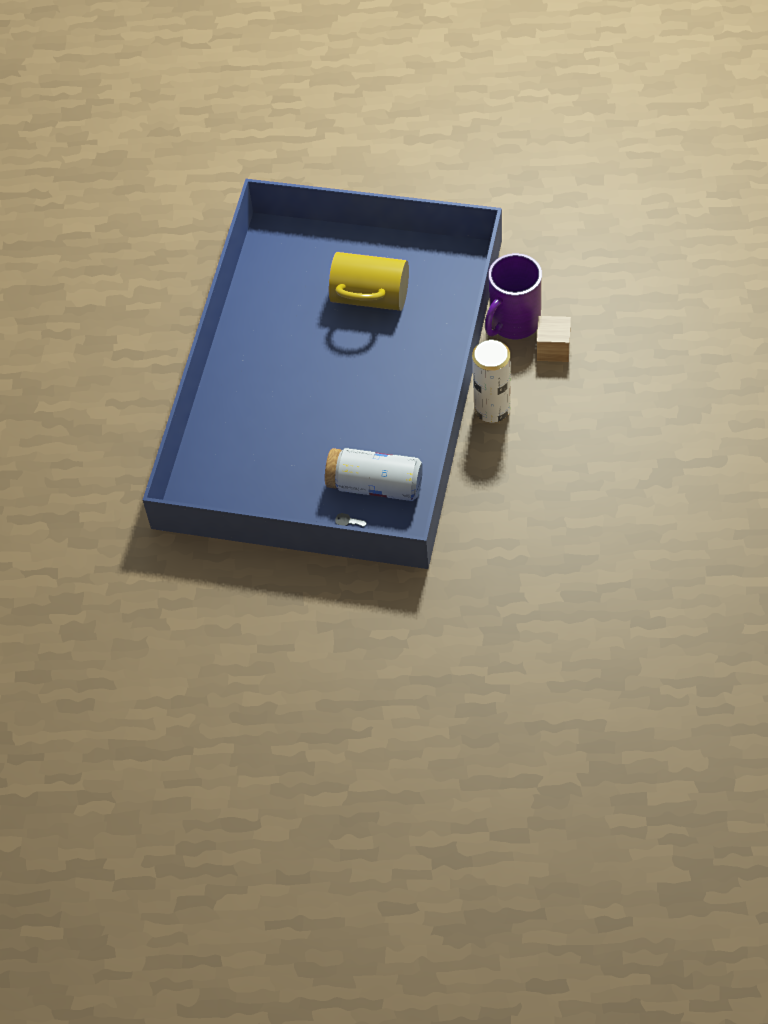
Operator: Has the jar at 374,473 got more than 20 feet of space between it and the camera?
1. Yes 2. No
Robot: 2
Operator: Distance, the mug at 514,297 to the cube at 553,338?
1. 0.2 feet 2. 0.4 feet 3. 0.3 feet 4. 0.6 feet
Robot: 3
Operator: How far away from the viewer does the mug at 514,297 sit?
1. 9.3 feet 2. 17.0 feet
Robot: 1
Operator: Estimate how far from the lens the cube at 553,338 is.
1. 5.7 feet 2. 9.4 feet
Robot: 2
Operator: From this vantage point, how far off is the surface at 739,935?
1. 7.9 feet 2. 4.3 feet
Robot: 1
Operator: From the camera, how far is the surface at 482,279?
1. 19.7 feet 2. 9.5 feet 3. 4.6 feet 4. 41.0 feet
Robot: 2
Operator: Depth to the surface at 674,449, please.
1. 9.2 feet 2. 4.9 feet 3. 17.1 feet
Robot: 1
Operator: From the jar at 374,473, how far is the surface at 674,449?
1. 0.9 feet 2. 2.1 feet 3. 1.4 feet 4. 3.2 feet
Robot: 3
